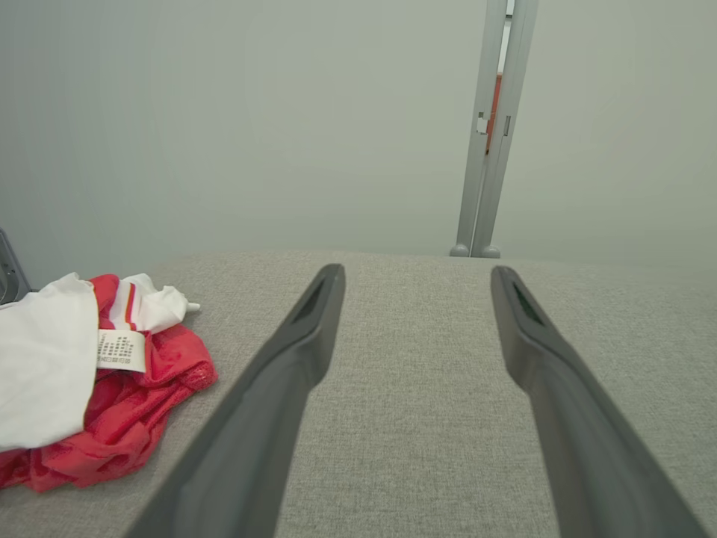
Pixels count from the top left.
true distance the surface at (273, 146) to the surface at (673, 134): 29.0 in
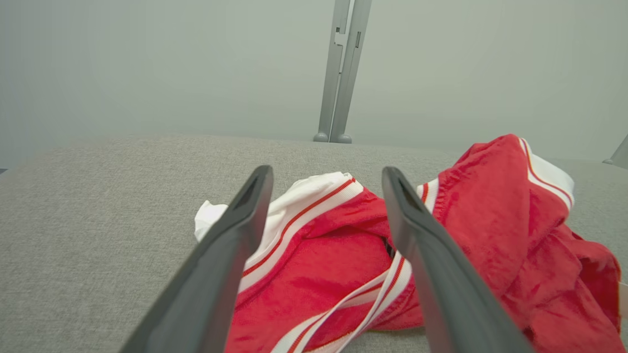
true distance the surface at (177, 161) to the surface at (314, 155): 6.8 in
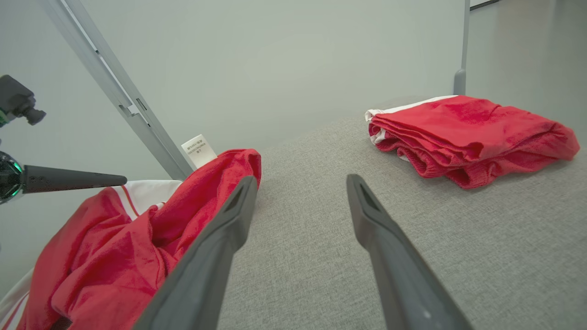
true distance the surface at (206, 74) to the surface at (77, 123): 14.7 in
